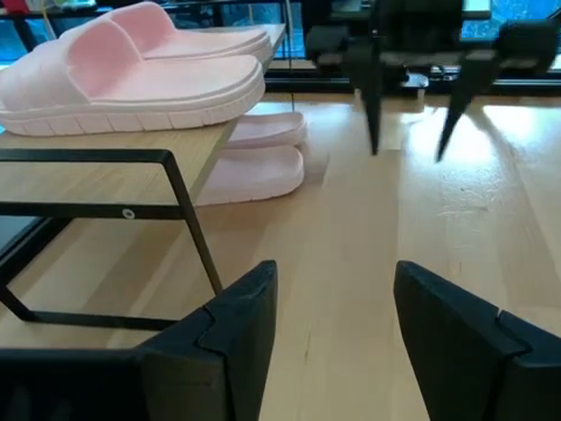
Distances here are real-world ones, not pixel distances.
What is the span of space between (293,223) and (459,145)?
0.891 feet

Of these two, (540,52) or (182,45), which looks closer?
(540,52)

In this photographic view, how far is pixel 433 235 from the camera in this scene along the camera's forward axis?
0.384 meters

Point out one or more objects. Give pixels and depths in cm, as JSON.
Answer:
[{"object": "shelf", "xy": [71, 181], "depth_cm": 23.6}]

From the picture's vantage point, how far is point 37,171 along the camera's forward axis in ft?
0.823

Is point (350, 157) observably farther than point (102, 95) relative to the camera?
Yes

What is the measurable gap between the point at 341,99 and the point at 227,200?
32.9 cm

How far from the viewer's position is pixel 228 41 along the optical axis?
1.195ft

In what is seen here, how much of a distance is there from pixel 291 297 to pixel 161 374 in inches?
11.98

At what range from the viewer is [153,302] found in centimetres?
35.4

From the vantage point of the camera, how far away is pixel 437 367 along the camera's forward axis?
78mm

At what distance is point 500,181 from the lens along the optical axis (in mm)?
444

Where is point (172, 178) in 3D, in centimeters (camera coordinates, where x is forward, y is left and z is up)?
(20.0, 5.6, 1.7)

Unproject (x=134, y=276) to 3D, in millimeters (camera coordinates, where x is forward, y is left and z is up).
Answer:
(383, 145, -66)

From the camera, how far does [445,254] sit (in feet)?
1.189

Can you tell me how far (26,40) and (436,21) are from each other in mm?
3127

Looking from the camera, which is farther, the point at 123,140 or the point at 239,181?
the point at 239,181

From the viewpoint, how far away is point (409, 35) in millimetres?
293
